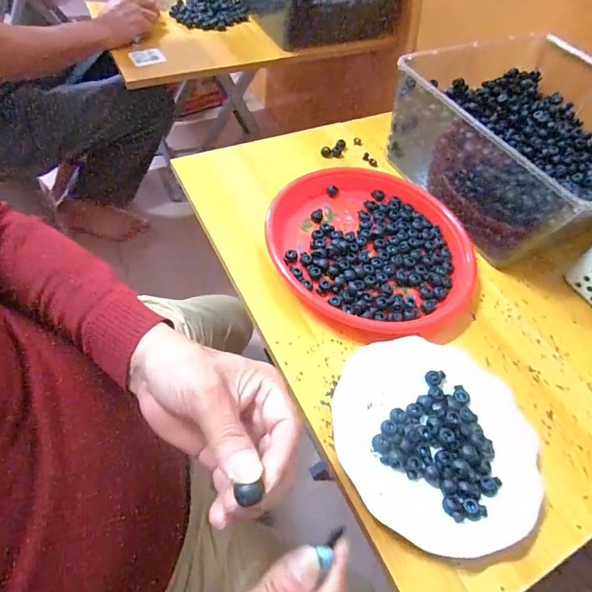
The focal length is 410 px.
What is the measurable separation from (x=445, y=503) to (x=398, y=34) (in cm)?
98.7

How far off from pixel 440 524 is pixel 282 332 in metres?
0.219

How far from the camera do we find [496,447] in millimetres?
415

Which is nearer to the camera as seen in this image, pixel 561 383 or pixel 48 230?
pixel 48 230

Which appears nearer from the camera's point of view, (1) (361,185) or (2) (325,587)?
(2) (325,587)

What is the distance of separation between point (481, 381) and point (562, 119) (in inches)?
18.02

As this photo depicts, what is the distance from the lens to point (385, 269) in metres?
0.509

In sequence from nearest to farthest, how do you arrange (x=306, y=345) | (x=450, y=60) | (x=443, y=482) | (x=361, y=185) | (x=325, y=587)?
1. (x=325, y=587)
2. (x=443, y=482)
3. (x=306, y=345)
4. (x=361, y=185)
5. (x=450, y=60)

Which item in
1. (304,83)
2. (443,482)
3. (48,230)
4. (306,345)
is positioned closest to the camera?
(48,230)

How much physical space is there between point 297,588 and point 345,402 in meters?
0.194

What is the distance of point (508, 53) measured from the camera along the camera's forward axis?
0.678 metres

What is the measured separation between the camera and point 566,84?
0.665 metres

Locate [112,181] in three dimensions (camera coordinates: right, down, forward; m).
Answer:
(-0.468, -0.291, 0.977)

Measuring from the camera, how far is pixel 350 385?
0.427 m

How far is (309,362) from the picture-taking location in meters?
0.441

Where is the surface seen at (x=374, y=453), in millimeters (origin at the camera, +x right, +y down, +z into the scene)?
(70, 144, 397)

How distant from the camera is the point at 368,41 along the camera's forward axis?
2.974ft

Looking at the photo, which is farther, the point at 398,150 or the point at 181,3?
the point at 181,3

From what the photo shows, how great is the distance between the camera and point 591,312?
544 mm

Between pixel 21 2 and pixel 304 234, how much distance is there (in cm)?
145.4

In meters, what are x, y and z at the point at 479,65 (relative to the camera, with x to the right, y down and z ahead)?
(0.295, -0.379, 0.683)

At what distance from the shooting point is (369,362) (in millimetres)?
438

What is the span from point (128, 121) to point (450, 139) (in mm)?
692
